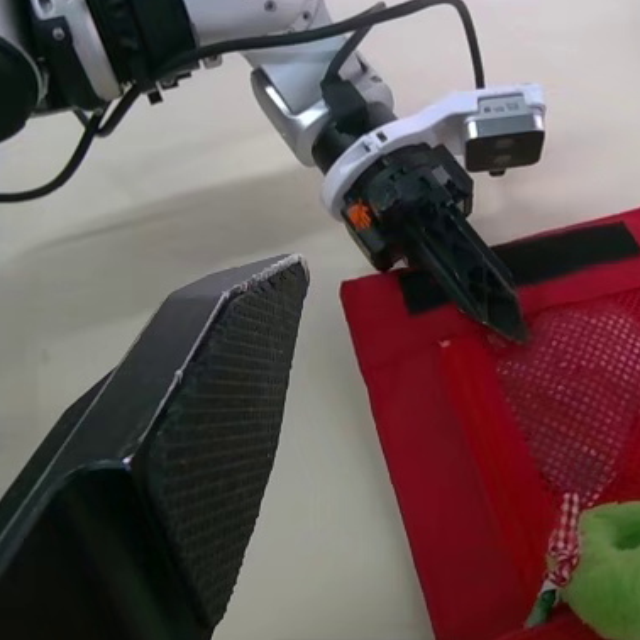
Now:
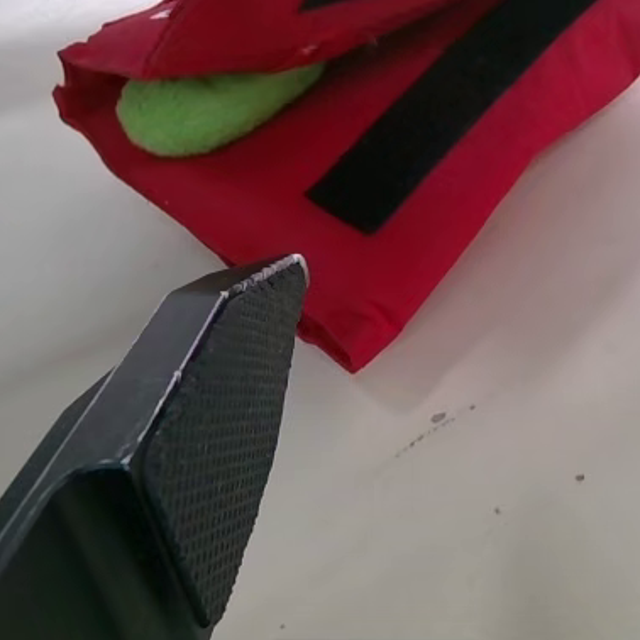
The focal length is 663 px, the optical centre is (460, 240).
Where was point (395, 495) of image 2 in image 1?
out of view
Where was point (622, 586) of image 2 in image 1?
out of view
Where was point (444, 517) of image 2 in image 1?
out of view
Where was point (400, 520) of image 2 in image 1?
out of view
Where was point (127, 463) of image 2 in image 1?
on the gripper
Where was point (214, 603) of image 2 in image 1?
on the gripper
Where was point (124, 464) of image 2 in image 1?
on the gripper
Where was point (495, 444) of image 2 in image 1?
out of view
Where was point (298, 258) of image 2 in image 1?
on the gripper
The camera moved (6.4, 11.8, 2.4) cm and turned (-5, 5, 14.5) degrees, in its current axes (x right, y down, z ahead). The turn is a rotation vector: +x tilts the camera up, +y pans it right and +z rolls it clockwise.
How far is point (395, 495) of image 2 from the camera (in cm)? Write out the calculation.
Same point in image 1: out of view, so can't triangulate
Depth ≈ 15.6 cm
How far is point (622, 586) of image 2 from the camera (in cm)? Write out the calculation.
Same point in image 1: out of view, so can't triangulate
Depth ≈ 13.6 cm
